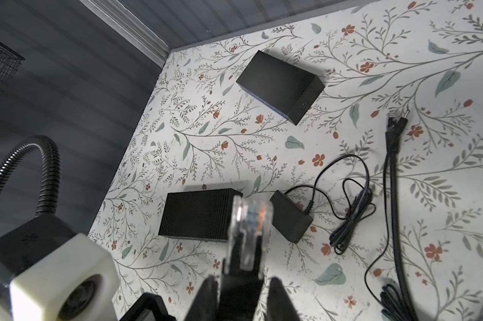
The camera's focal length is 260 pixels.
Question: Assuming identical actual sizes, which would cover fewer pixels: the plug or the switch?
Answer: the switch

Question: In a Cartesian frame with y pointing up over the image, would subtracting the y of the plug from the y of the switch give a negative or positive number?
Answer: positive

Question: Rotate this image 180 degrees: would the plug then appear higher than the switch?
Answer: yes

